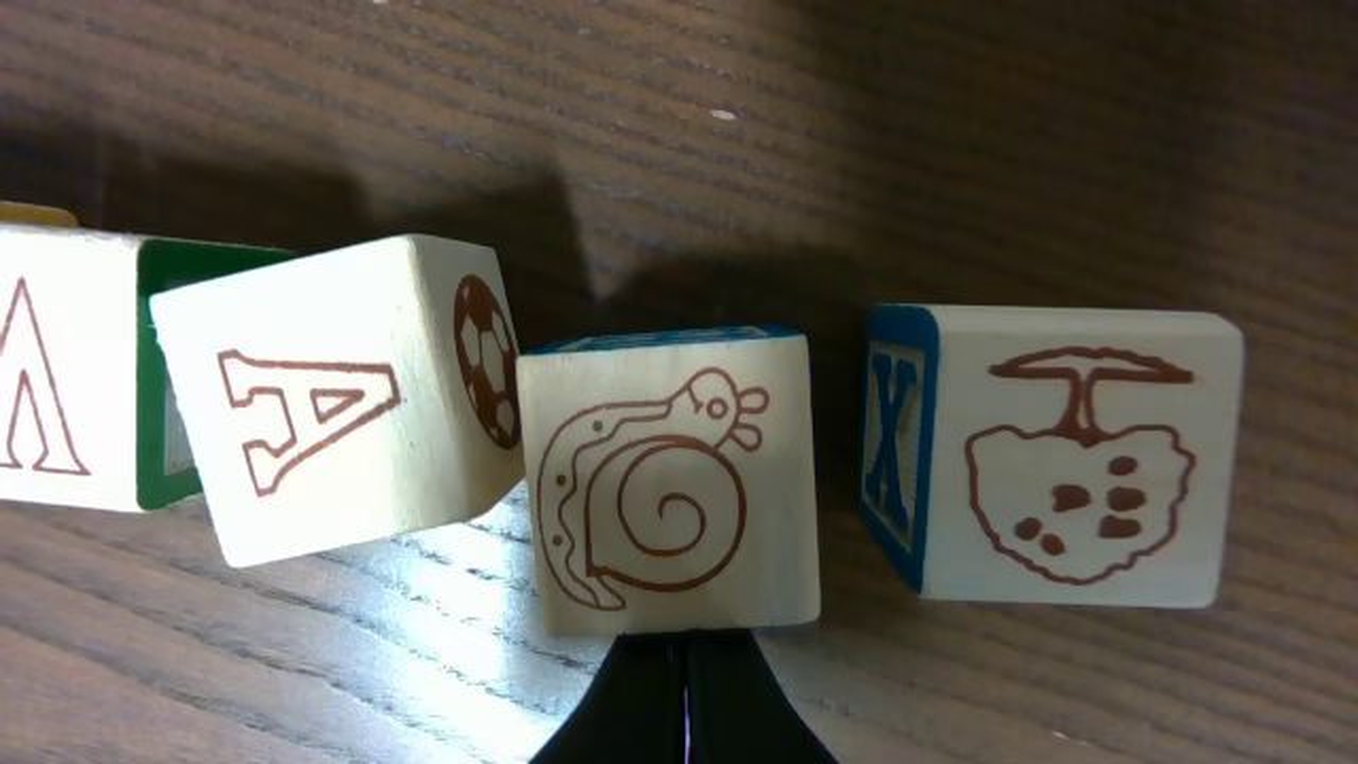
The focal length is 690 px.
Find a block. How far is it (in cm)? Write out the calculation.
Location: (1049, 414)
Endpoints: (1045, 602), (1055, 309)
Apparent span = √((1055 − 1045)² + (602 − 309)²) = 293 px
True span ≈ 3.0 cm
Distance = focal length × true span ÷ apparent span = 690 × 3.0 ÷ 293 = 7.1 cm
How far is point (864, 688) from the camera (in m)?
0.10
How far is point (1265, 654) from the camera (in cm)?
10.1
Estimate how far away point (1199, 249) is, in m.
0.10
